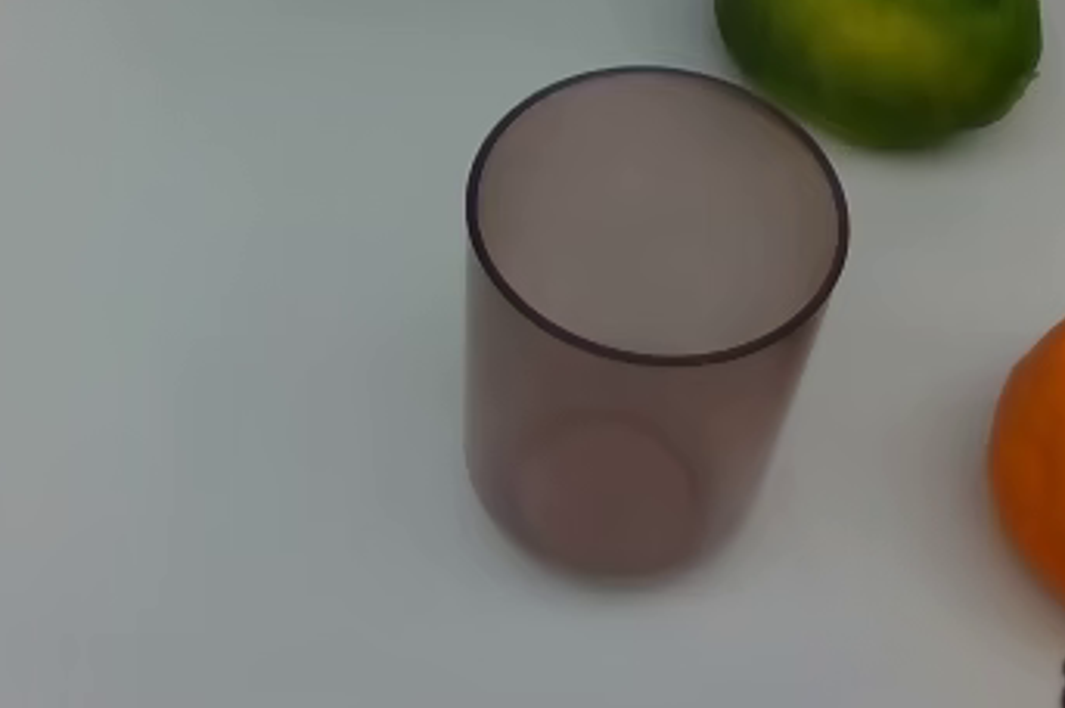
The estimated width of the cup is 6.4cm.
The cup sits 36.2cm from the camera.
